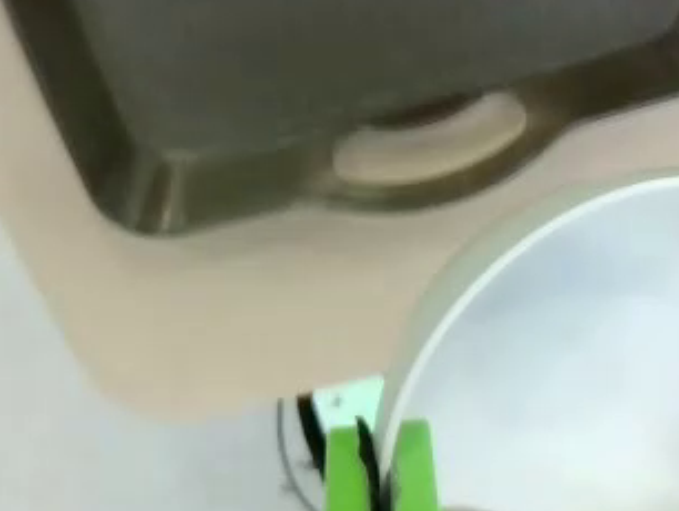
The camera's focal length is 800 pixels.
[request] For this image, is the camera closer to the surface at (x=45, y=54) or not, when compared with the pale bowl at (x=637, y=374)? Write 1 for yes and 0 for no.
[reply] 0
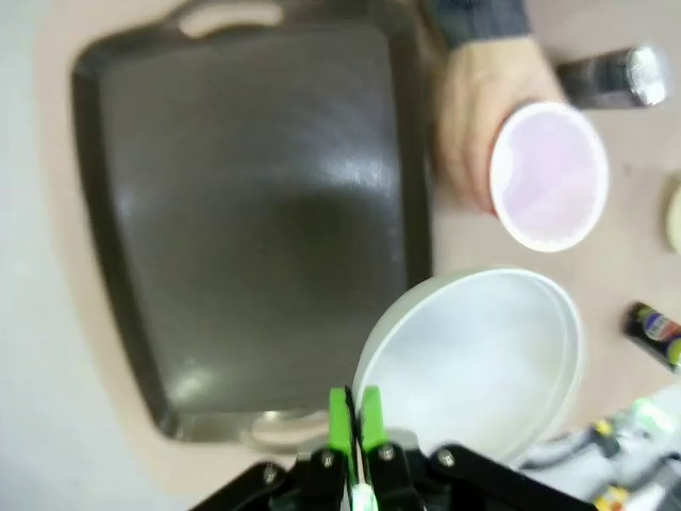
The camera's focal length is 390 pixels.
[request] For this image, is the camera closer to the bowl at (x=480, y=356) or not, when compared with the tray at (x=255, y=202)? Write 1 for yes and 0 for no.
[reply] 1
